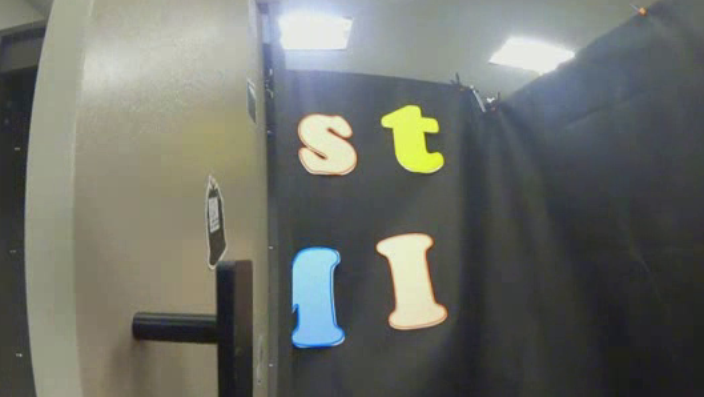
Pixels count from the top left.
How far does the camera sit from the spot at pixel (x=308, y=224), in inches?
From where the picture was taken, the spot at pixel (x=308, y=224) is about 16.1 in away.
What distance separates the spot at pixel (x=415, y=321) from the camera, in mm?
The estimated depth of the spot at pixel (x=415, y=321) from the camera is 389 mm.
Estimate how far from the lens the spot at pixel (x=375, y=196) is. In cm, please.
The spot at pixel (x=375, y=196) appears at a camera distance of 43.3 cm.
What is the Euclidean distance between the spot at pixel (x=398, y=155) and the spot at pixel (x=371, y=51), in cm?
distance from the spot at pixel (x=398, y=155) to the spot at pixel (x=371, y=51) is roughly 73.1 cm
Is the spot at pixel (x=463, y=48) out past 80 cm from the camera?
Yes
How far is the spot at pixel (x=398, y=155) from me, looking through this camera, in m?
The range from the camera to the spot at pixel (x=398, y=155) is 0.457 m.
